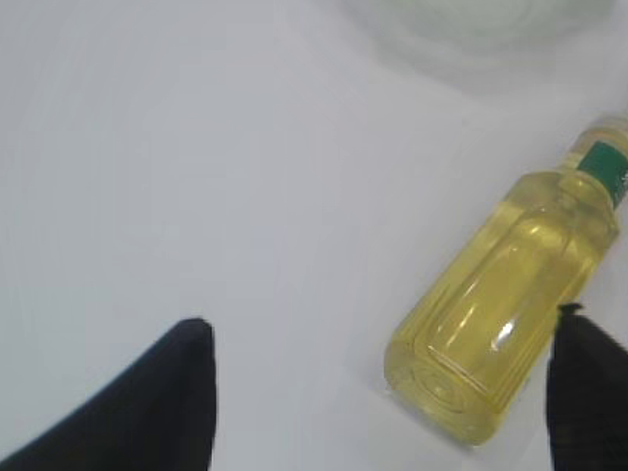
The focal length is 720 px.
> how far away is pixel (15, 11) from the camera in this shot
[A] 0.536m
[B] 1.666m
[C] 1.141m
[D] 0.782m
A
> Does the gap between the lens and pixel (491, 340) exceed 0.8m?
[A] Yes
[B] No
B
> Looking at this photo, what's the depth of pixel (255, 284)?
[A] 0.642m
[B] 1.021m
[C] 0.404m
C
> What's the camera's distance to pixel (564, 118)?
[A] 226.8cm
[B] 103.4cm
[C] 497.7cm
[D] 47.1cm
D
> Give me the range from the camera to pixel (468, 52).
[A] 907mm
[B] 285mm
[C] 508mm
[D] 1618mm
C
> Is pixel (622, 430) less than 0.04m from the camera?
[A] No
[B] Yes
A
